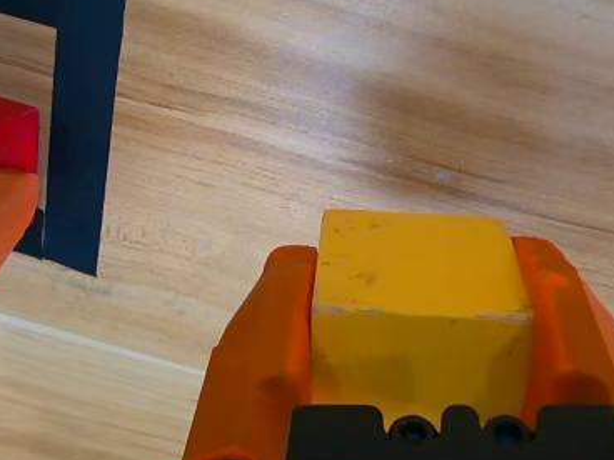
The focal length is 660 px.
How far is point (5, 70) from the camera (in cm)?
20.2
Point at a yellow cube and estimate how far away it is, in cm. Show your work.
Pixel: (421, 309)
Edges: (312, 314), (530, 325)
Apparent span = sqrt((530 - 312)**2 + (325 - 314)**2) = 218 px
Actual span ~ 4.0 cm
Depth = focal length * actual span / apparent span = 660 * 4.0 / 218 = 12.1 cm
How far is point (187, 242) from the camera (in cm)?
22.1
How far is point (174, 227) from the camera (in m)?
0.219
